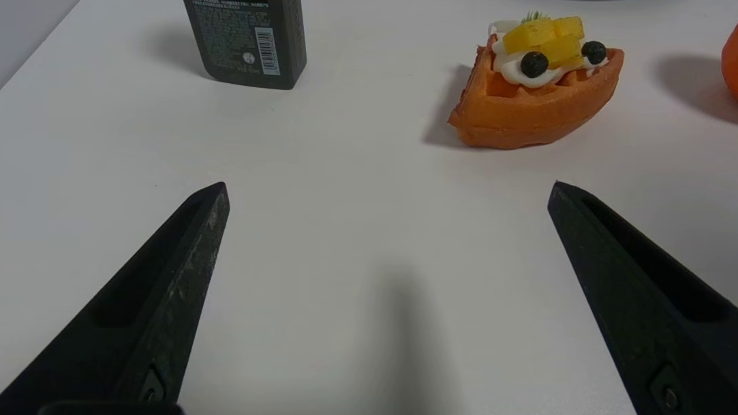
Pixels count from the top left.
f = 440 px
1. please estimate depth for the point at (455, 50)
37.3 cm.
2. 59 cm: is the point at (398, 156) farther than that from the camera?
No.
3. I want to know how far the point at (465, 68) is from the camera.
35.8 cm.
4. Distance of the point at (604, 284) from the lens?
11.7 cm.
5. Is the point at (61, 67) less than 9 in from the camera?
No.
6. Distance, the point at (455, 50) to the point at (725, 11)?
25.6 cm.
